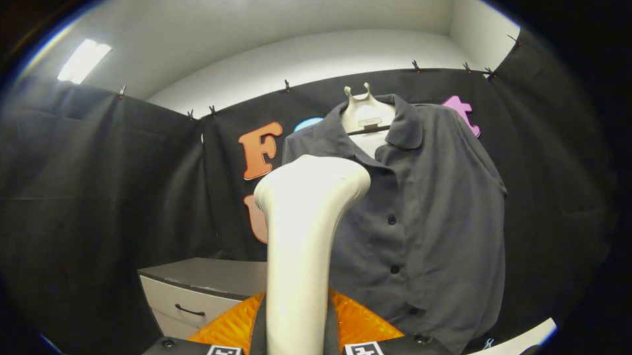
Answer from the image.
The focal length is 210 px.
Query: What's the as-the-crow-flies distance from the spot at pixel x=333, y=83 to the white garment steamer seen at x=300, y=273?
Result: approx. 1391 millimeters
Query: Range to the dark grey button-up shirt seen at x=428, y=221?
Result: approx. 337 millimeters
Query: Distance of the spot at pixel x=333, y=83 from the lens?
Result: approx. 1262 millimeters
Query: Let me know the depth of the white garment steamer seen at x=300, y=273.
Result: approx. 97 millimeters
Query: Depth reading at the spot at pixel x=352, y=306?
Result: approx. 97 millimeters
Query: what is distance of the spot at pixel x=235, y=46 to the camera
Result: approx. 1783 millimeters
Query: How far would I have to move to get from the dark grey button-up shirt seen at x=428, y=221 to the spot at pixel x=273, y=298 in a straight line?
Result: approx. 332 millimeters
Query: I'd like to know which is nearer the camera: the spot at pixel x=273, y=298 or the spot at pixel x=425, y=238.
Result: the spot at pixel x=273, y=298
